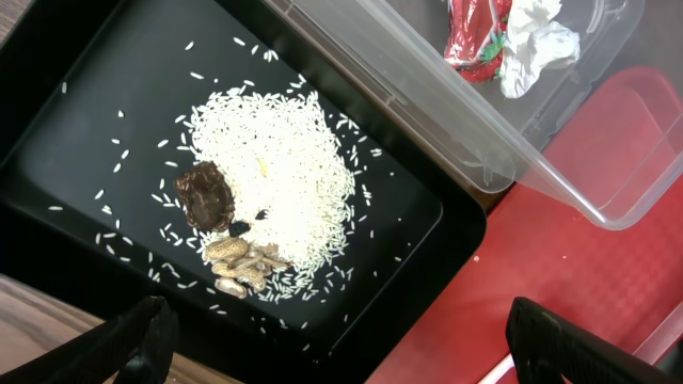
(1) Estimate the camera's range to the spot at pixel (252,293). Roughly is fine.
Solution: Approximately 247 mm.
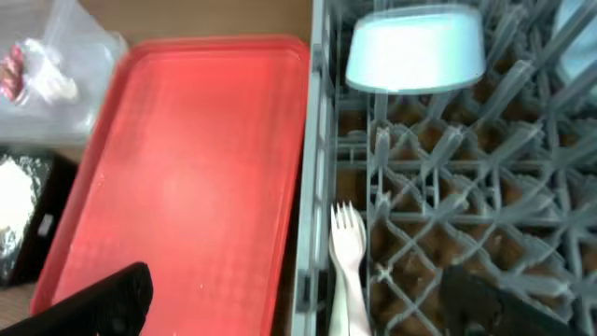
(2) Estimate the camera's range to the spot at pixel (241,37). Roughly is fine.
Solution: Approximately 404 mm.
